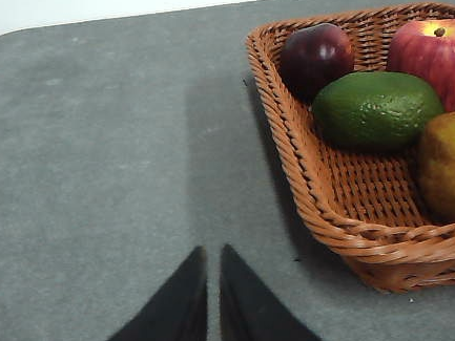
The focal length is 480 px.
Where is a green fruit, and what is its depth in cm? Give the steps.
Pixel: (370, 110)
Opposite edges: (377, 71), (377, 151)
Size in pixels = 151 - 71 = 80 px
True size ~ 5.5 cm
Depth = focal length * true size / size in pixels = 480 * 5.5 / 80 = 33.0 cm
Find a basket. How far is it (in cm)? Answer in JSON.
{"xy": [358, 201], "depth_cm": 30.0}
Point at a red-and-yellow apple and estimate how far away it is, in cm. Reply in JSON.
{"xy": [442, 50], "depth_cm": 32.6}
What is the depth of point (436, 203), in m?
0.271
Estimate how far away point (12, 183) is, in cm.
37.2
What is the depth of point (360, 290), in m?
0.254
